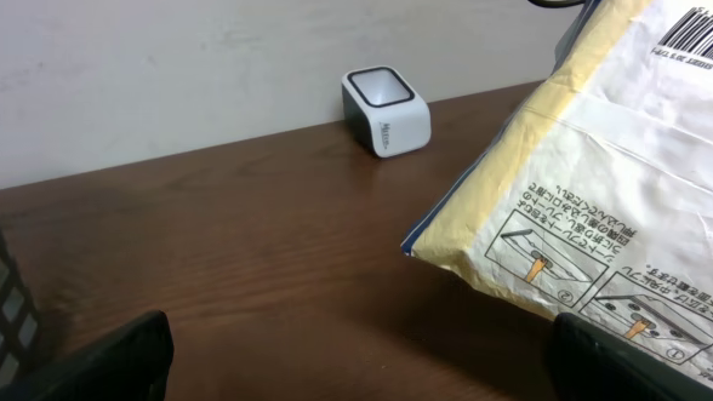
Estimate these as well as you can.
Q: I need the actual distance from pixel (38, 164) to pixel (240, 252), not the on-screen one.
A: 35.0 cm
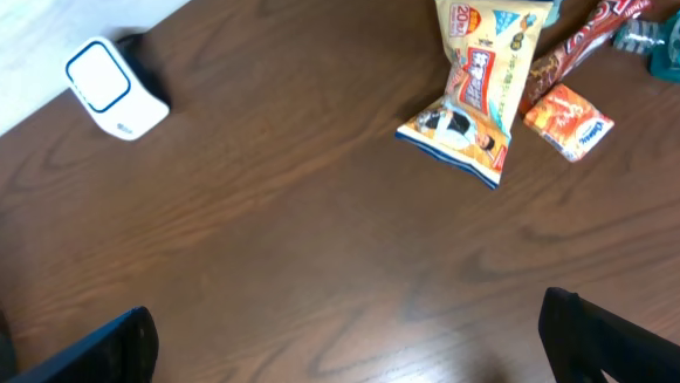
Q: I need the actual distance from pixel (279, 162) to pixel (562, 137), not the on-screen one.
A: 34.3 cm
